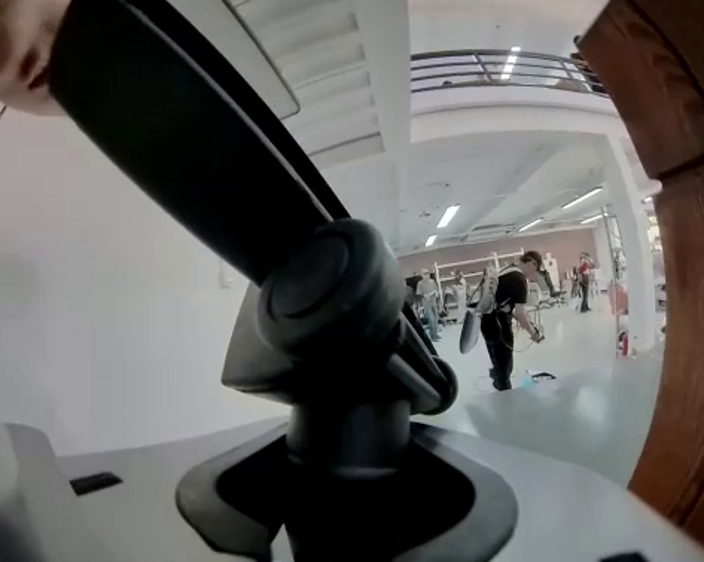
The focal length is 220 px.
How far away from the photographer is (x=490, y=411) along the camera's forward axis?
1.443m

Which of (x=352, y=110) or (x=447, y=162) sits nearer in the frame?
(x=352, y=110)

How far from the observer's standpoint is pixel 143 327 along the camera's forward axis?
69.6cm

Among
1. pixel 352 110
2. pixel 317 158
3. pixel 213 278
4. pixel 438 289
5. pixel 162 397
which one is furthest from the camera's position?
pixel 438 289

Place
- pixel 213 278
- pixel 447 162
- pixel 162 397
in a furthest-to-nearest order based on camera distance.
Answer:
pixel 447 162, pixel 213 278, pixel 162 397

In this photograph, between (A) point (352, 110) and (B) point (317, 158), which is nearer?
(A) point (352, 110)

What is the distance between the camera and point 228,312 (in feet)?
3.963

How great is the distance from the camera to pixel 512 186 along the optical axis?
10.560 ft

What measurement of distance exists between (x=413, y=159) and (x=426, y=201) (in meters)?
1.800

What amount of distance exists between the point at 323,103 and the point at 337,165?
2.159ft

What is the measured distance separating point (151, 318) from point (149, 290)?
0.121 meters

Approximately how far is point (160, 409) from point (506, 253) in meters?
7.264

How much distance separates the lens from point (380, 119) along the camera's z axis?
1704 mm

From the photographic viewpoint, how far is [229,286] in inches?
49.51

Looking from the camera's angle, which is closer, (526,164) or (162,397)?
(162,397)

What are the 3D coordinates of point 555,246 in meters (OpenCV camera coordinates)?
(5.751, -1.166, 5.116)

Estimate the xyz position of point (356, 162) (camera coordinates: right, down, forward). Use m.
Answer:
(0.043, -1.177, 2.141)

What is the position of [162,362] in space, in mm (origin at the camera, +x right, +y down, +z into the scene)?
(-794, 315, 735)

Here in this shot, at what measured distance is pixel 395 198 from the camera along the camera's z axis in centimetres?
357.5

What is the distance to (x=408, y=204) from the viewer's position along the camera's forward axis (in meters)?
3.867

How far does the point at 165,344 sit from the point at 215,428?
482 millimetres

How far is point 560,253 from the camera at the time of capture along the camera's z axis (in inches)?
196.53

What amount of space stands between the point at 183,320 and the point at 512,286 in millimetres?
2313
